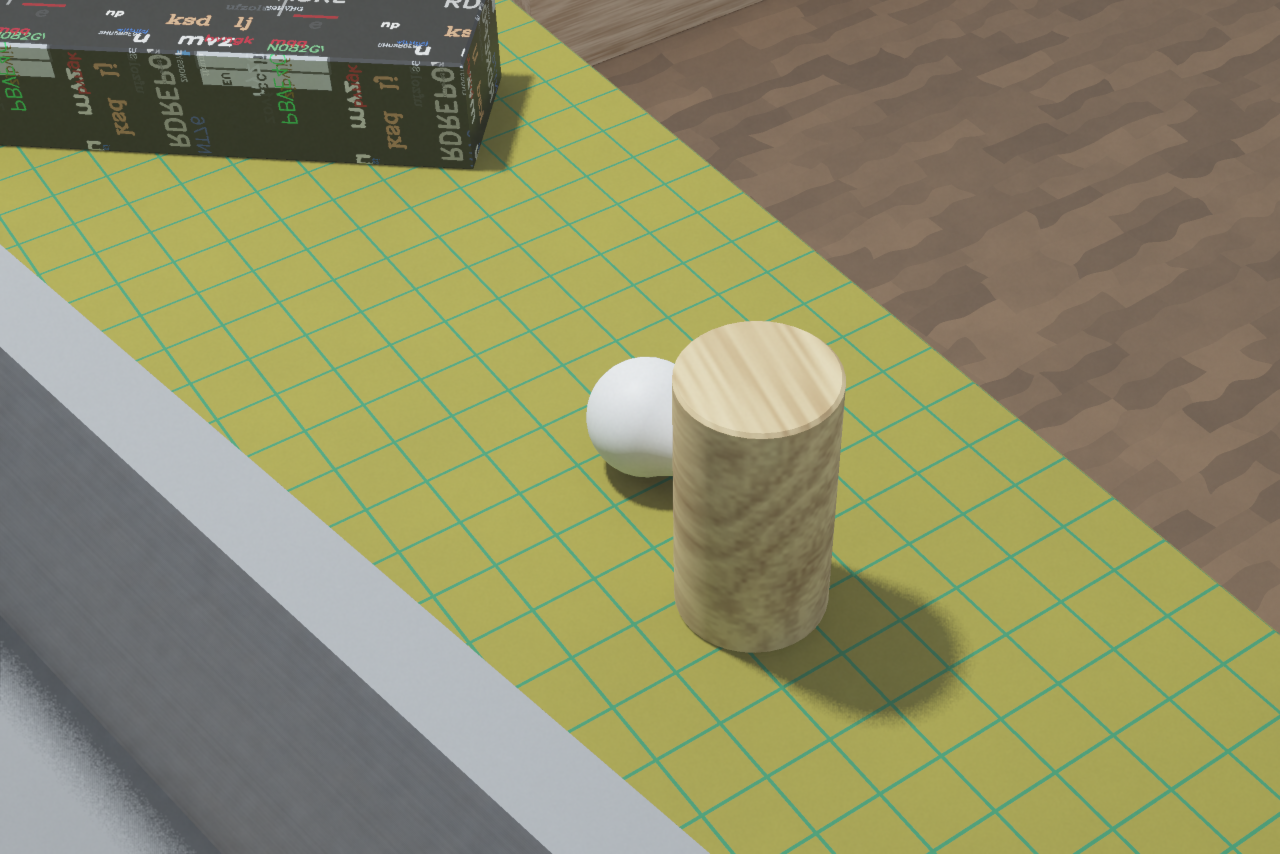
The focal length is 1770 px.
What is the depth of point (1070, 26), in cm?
209.9
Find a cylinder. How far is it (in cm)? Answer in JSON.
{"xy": [755, 483], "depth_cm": 33.9}
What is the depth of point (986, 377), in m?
1.661
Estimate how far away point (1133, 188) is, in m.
1.868
